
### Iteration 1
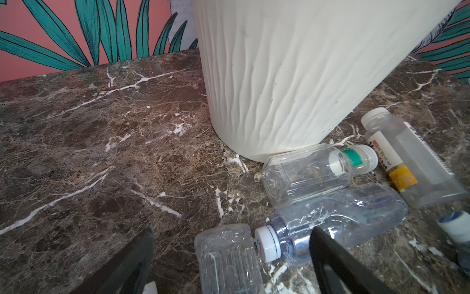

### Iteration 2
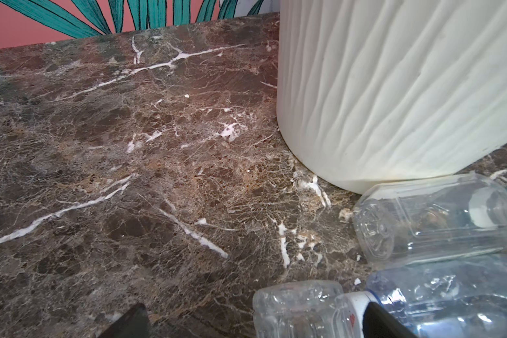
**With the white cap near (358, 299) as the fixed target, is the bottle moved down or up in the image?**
down

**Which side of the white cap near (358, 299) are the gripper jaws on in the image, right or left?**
left

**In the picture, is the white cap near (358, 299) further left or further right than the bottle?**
left

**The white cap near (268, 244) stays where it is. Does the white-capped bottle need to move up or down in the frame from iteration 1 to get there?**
down

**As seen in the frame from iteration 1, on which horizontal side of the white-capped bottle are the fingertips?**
left

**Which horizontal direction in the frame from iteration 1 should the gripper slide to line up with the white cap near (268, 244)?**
right

